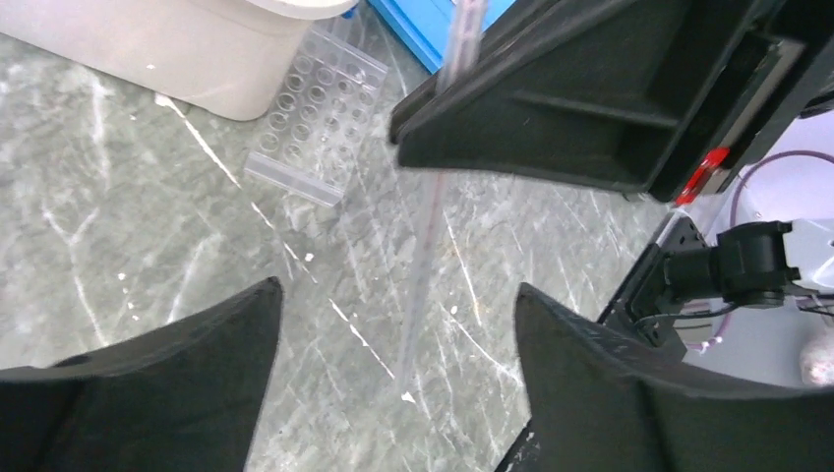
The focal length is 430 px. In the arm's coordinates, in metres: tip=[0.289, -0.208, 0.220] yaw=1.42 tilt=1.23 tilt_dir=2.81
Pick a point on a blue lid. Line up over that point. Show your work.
Blue lid: pixel (418, 19)
Where the gripper would land: (287, 329)
Error right in the image ≈ 0.094 m
Error up in the image ≈ 0.312 m
Image right, in the arm's axes = (cos(yaw), sin(yaw)) = (cos(1.42), sin(1.42)) = (0.150, 0.989)
Image up, in the arm's axes = (-sin(yaw), cos(yaw)) = (-0.989, 0.150)
Move = error right × image right + error up × image up = 0.094 × (0.150, 0.989) + 0.312 × (-0.989, 0.150) = (-0.294, 0.140) m
Goal = tip + move = (0.289, -0.208) + (-0.294, 0.140) = (-0.005, -0.068) m
Distance to move = √((-0.294)² + 0.140²) = 0.326 m
Lined up to begin with (within 0.02 m)? 0.326 ≥ 0.02, so no
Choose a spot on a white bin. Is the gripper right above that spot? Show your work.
White bin: pixel (201, 49)
Where the gripper would land: (287, 329)
Error right in the image ≈ -0.084 m
Error up in the image ≈ 0.152 m
Image right, in the arm's axes = (cos(yaw), sin(yaw)) = (cos(1.42), sin(1.42)) = (0.150, 0.989)
Image up, in the arm's axes = (-sin(yaw), cos(yaw)) = (-0.989, 0.150)
Move = error right × image right + error up × image up = -0.084 × (0.150, 0.989) + 0.152 × (-0.989, 0.150) = (-0.163, -0.060) m
Goal = tip + move = (0.289, -0.208) + (-0.163, -0.060) = (0.126, -0.268) m
Distance to move = √((-0.163)² + (-0.060)²) = 0.174 m
Lined up (within 0.02 m)? 0.174 ≥ 0.02, so no
